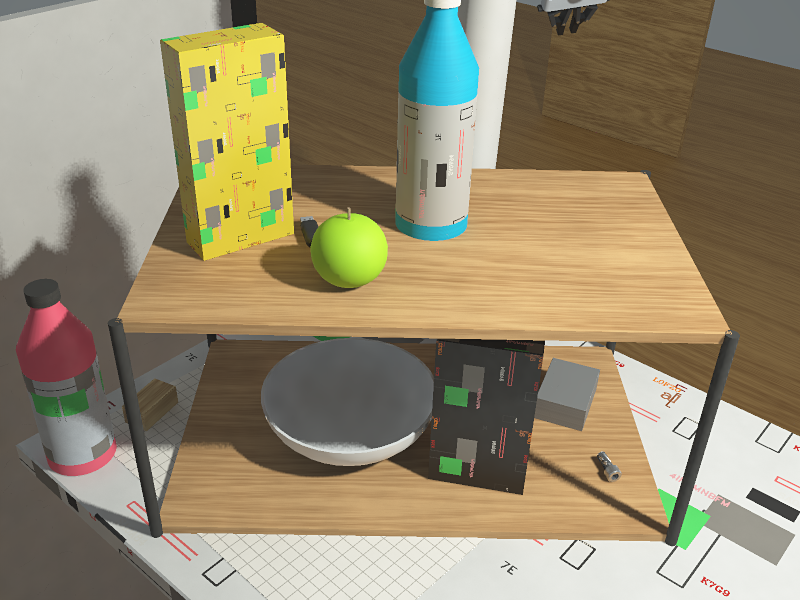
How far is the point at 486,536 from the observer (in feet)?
2.684

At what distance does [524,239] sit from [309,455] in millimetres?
293

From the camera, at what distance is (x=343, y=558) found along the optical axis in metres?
0.795

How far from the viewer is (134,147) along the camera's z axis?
4.135ft

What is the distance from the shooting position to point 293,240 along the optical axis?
2.589 ft

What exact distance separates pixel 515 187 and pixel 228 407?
0.392 m

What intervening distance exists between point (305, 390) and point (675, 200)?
2770 millimetres

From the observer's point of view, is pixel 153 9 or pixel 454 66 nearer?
pixel 454 66

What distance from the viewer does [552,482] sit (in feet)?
2.850

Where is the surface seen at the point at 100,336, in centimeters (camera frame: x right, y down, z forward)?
(-46.8, 5.7, 134.7)

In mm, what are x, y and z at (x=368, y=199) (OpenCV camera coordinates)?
(-31, -100, 859)

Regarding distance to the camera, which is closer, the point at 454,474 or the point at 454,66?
the point at 454,66

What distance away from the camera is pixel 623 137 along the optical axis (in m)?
3.859

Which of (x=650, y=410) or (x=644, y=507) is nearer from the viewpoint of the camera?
(x=644, y=507)

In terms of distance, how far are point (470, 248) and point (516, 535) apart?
0.276m

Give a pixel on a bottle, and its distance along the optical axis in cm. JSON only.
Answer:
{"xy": [436, 127], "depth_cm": 73.2}

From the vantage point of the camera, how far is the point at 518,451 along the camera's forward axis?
0.822 meters

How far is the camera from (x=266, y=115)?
721mm
